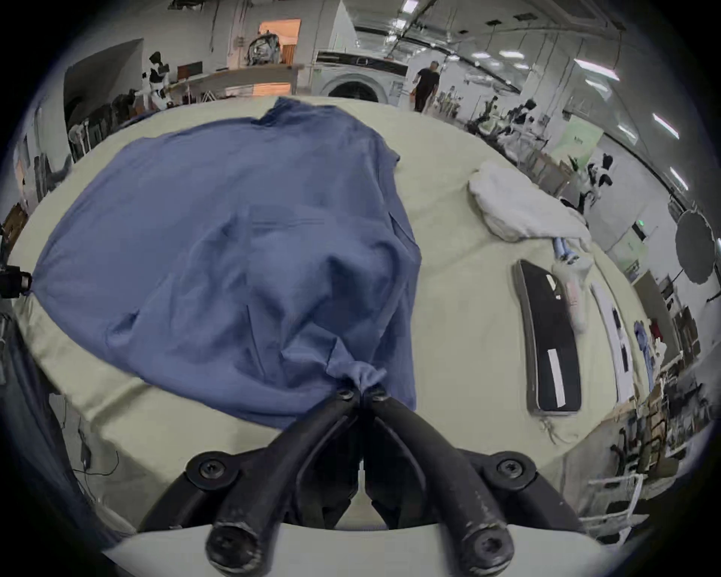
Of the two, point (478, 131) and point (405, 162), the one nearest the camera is point (405, 162).
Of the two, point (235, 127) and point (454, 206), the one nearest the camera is point (454, 206).
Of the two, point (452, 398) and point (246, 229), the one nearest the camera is point (452, 398).
